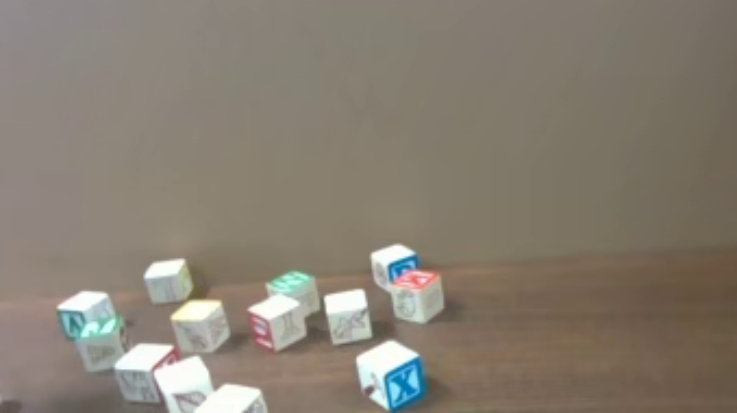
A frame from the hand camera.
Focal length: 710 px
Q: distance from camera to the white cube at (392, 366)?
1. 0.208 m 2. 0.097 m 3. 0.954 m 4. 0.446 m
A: 4.
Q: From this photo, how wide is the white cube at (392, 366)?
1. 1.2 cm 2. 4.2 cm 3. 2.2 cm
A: 2.
